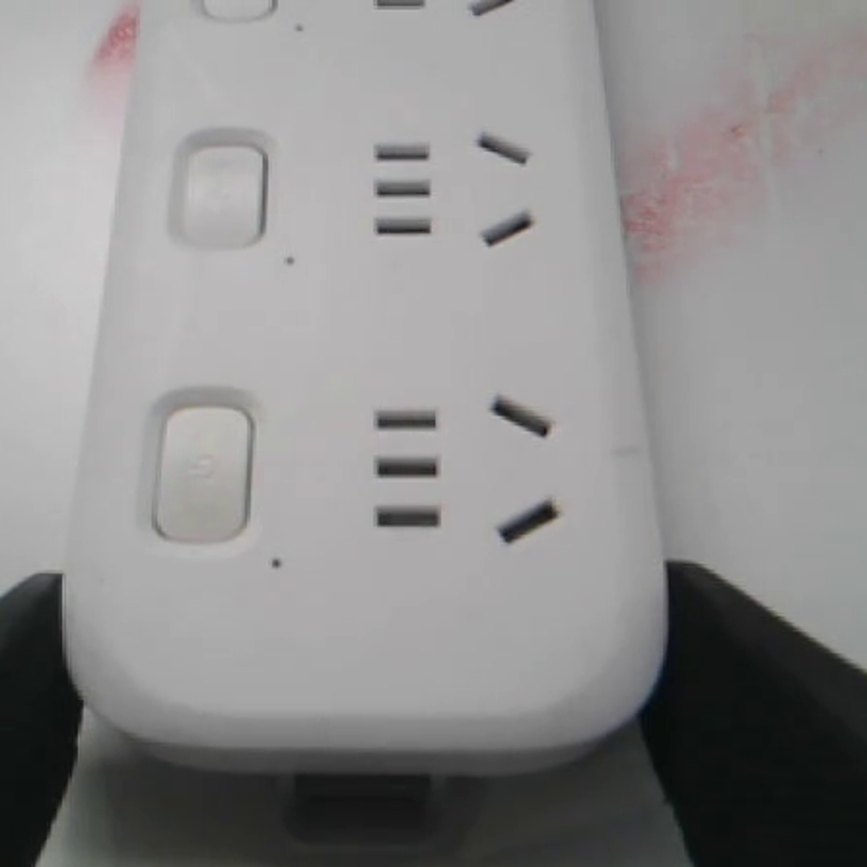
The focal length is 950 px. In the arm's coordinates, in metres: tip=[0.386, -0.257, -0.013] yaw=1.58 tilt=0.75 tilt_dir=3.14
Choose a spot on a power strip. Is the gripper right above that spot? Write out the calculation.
Power strip: pixel (358, 389)
Where the gripper would land: (365, 692)
Gap right in the image ≈ -0.002 m
Gap up in the image ≈ 0.030 m
Image right, in the arm's axes = (cos(yaw), sin(yaw)) = (cos(1.58), sin(1.58)) = (-0.009, 1.000)
Image up, in the arm's axes = (-sin(yaw), cos(yaw)) = (-1.000, -0.009)
Move = gap right * image right + gap up * image up = -0.002 * (-0.009, 1.000) + 0.030 * (-1.000, -0.009) = (-0.030, -0.002) m
New position = tip + move = (0.386, -0.257) + (-0.030, -0.002) = (0.356, -0.259) m
Distance to move = sqrt((-0.030)^2 + (-0.002)^2) = 0.030 m
Lined up (within 0.02 m)? 0.030 >= 0.02, so no
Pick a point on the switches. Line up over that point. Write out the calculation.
Switches: pixel (205, 467)
Where the gripper would land: (365, 692)
Gap right in the image ≈ -0.019 m
Gap up in the image ≈ 0.020 m
Image right, in the arm's axes = (cos(yaw), sin(yaw)) = (cos(1.58), sin(1.58)) = (-0.009, 1.000)
Image up, in the arm's axes = (-sin(yaw), cos(yaw)) = (-1.000, -0.009)
Move = gap right * image right + gap up * image up = -0.019 * (-0.009, 1.000) + 0.020 * (-1.000, -0.009) = (-0.020, -0.019) m
New position = tip + move = (0.386, -0.257) + (-0.020, -0.019) = (0.366, -0.276) m
Distance to move = sqrt((-0.020)^2 + (-0.019)^2) = 0.028 m
Lined up before the move (within 0.02 m)? 0.028 >= 0.02, so no
